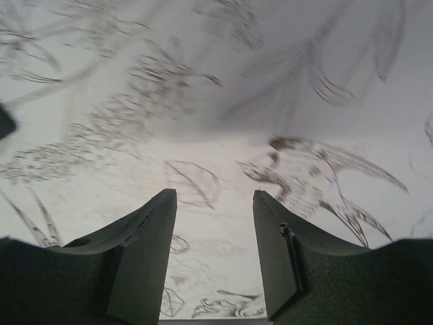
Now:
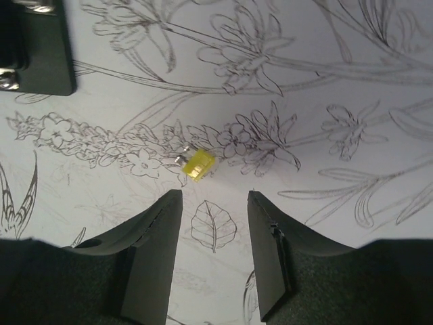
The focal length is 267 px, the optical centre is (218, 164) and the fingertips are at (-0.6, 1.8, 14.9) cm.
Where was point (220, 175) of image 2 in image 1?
[159, 132]
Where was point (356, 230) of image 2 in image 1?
[337, 113]
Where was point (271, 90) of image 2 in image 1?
[135, 30]
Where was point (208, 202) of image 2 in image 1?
[169, 161]
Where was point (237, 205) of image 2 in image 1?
[195, 152]
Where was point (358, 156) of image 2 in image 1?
[266, 33]
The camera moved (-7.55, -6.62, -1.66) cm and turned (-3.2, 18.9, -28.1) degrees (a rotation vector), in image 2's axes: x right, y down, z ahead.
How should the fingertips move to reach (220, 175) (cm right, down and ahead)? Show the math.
In image 1: (159, 132)
Lens distortion: small
Without the rotation = (159, 132) rotated by (3.2, -18.9, 28.1) degrees = (89, 61)
Disparity in x = 89 − 220 = -131 px
Pixels from centre = 89 − 218 = -129 px
Depth = (focal length × move right − pixels from centre × move ahead) ÷ disparity = (267 × (-7.55) − (-129) × (-1.66)) ÷ (-131) = (-2015.85 − 214.14) ÷ (-131) = -2229.99 ÷ (-131) = 17.0 cm
Right of the camera = (x − centre x) × depth ÷ focal length = (220 − 218) × 17.0 ÷ 267 = 0.1 cm
Down from the camera = (y − centre y) × depth ÷ focal length = (175 − 164) × 17.0 ÷ 267 = 0.7 cm
From the fingertips = (right, down, depth) − fingertips = (0.1, 0.7, 17.0) − (-0.6, 1.8, 14.9) = (0.7, -1.1, 2.1) cm
Between the fingers? no
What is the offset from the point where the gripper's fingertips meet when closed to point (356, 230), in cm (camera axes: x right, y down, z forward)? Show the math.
In image 1: (337, 113)
Lens distortion: small
Without the rotation = (337, 113) rotated by (3.2, -18.9, 28.1) degrees = (258, 140)
Disparity in x = 258 − 356 = -98 px
Pixels from centre = 258 − 218 = 40 px
Depth = (focal length × move right − pixels from centre × move ahead) ÷ disparity = (267 × (-7.55) − 40 × (-1.66)) ÷ (-98) = (-2015.85 − (-66.4)) ÷ (-98) = -1949.45 ÷ (-98) = 19.9 cm
Right of the camera = (x − centre x) × depth ÷ focal length = (356 − 218) × 19.9 ÷ 267 = 10.3 cm
Down from the camera = (y − centre y) × depth ÷ focal length = (230 − 164) × 19.9 ÷ 267 = 4.9 cm
From the fingertips = (right, down, depth) − fingertips = (10.3, 4.9, 19.9) − (-0.6, 1.8, 14.9) = (10.9, 3.1, 5.0) cm
Between the fingers? no
